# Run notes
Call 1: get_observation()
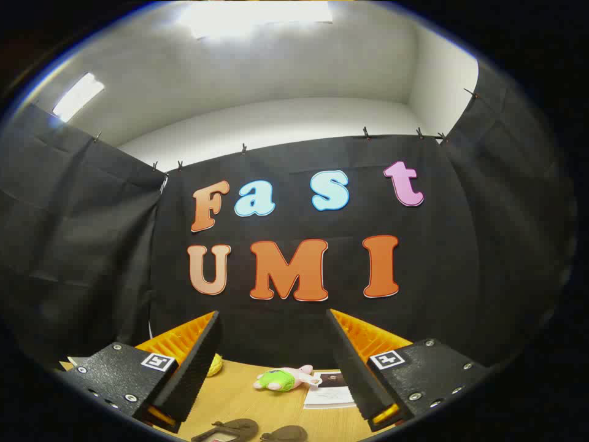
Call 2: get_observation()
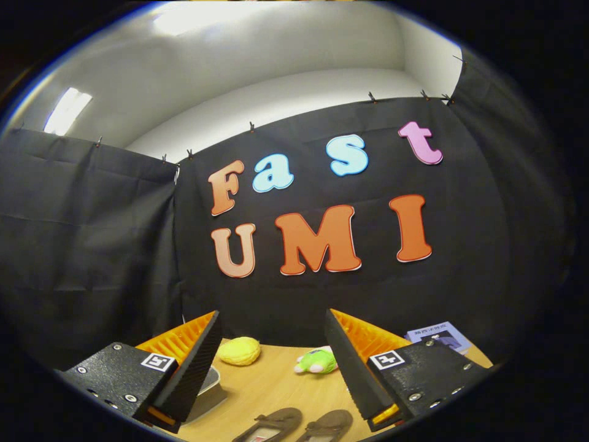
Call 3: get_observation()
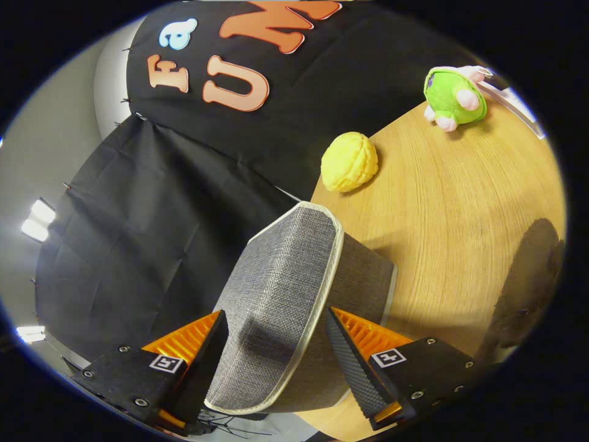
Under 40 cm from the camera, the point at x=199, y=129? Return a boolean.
False
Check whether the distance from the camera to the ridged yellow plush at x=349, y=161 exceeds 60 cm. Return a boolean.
False
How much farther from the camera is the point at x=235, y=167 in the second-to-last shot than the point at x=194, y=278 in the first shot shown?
19.4 cm.
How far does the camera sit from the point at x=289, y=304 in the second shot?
85.7 cm.
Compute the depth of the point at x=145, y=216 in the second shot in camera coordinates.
104.6 cm.
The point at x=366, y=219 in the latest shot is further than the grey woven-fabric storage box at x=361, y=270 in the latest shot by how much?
19.6 cm.
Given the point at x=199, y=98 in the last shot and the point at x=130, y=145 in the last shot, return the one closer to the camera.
The point at x=199, y=98 in the last shot.
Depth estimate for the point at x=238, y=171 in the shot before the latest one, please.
114.6 cm.
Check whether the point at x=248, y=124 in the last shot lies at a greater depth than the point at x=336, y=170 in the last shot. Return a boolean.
True
